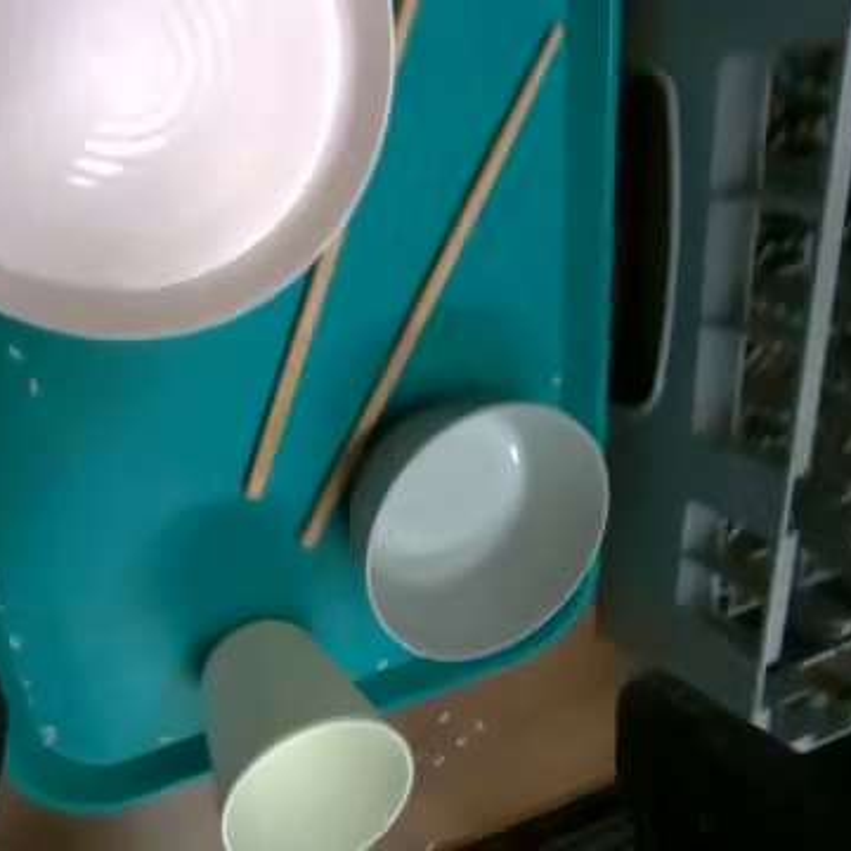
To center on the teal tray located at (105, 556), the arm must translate left.
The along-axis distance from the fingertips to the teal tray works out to 190 mm.
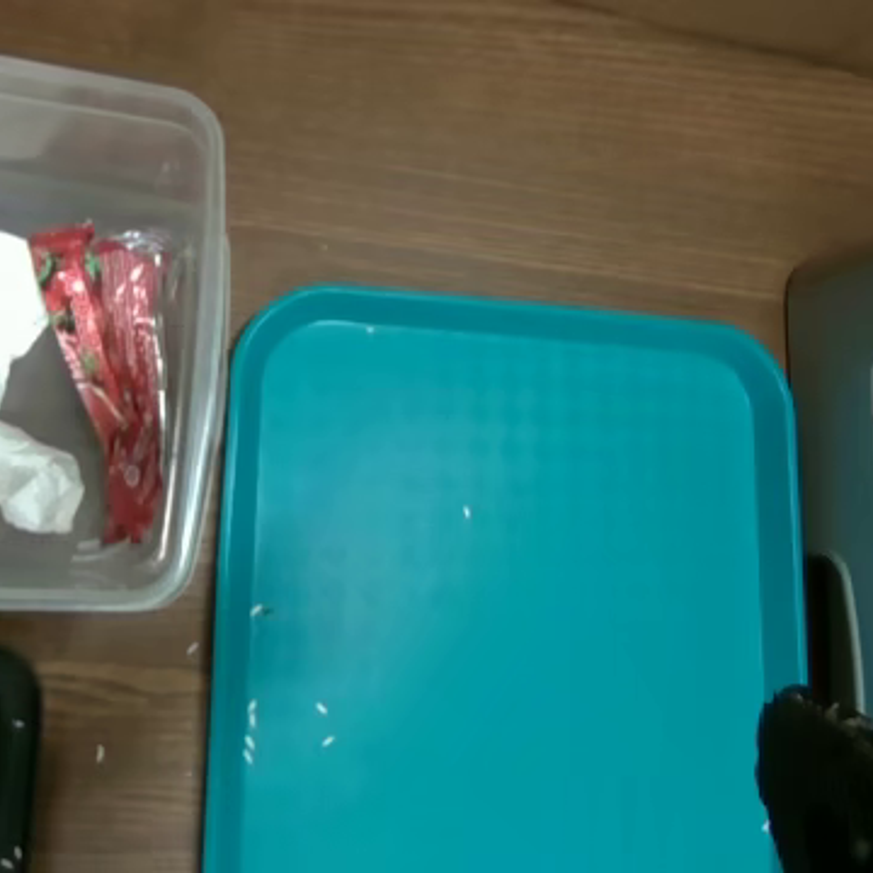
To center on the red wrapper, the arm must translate left.
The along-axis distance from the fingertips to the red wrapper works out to 259 mm.
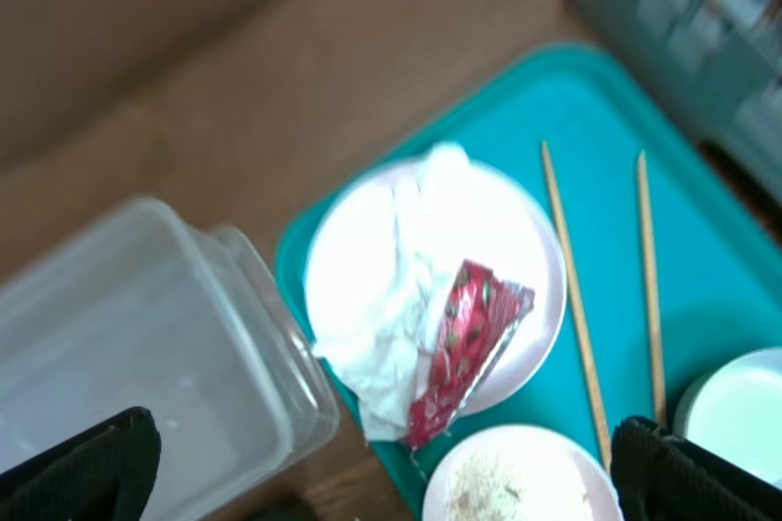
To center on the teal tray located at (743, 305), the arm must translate right.
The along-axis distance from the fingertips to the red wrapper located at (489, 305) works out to 217 mm.
